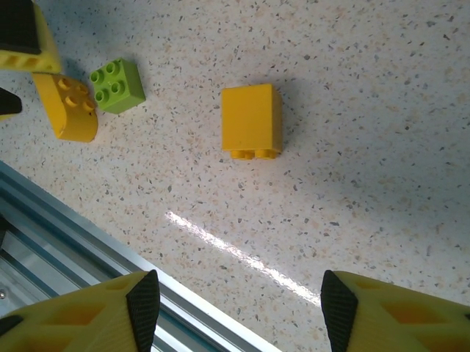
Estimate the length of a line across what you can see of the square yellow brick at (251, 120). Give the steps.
True size: about 4.6 cm
Opposite edges: (251, 85), (252, 158)
Size in pixels = sqrt((252 - 251)^2 + (158 - 85)^2) = 73 px
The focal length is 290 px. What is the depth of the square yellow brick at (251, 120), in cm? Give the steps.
Depth = focal length * true size / size in pixels = 290 * 4.6 / 73 = 18.3 cm
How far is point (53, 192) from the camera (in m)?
0.268
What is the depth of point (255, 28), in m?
0.200
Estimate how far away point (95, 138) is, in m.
0.250
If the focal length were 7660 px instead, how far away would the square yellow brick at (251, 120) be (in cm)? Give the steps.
Depth = focal length * true size / size in pixels = 7660 * 4.6 / 73 = 482.7 cm
